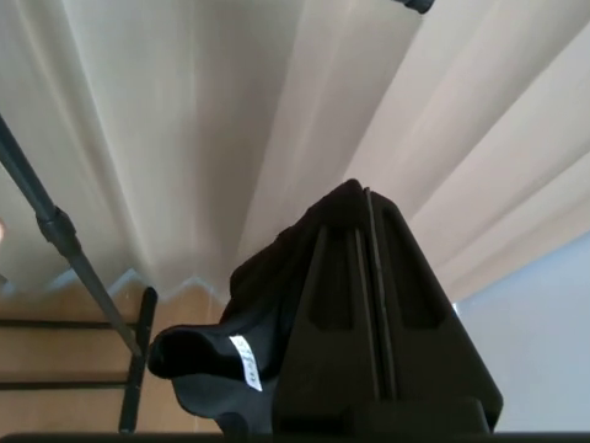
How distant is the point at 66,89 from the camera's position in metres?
0.662

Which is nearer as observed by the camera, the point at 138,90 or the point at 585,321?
the point at 138,90

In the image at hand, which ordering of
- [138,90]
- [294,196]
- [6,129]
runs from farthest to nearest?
[294,196] > [138,90] > [6,129]

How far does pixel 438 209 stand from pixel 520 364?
578 mm

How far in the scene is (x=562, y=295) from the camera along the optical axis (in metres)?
0.957

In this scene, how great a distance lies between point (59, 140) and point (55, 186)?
11.5 centimetres

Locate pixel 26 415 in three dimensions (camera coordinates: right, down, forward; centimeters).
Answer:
(-70.3, 51.0, 111.6)

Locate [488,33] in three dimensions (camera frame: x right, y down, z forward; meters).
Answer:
(0.245, -0.237, 0.486)

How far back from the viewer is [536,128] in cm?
62.3

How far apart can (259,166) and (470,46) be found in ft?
1.239

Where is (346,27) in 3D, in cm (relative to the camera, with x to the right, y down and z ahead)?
(6.5, -24.1, 49.6)

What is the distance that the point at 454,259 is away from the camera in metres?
1.062

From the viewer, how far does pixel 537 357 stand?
101.3 cm

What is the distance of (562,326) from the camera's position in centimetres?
94.9

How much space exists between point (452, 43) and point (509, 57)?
3.35 inches

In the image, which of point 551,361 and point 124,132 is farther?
point 551,361

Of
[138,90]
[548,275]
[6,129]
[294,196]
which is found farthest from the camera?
[548,275]

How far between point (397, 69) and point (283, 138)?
21.5cm

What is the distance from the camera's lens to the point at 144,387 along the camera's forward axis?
3.926ft

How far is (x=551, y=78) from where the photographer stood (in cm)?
53.4

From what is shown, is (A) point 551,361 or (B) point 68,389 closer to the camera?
(A) point 551,361

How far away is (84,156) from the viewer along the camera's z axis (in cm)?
81.9

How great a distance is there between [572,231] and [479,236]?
0.213 meters
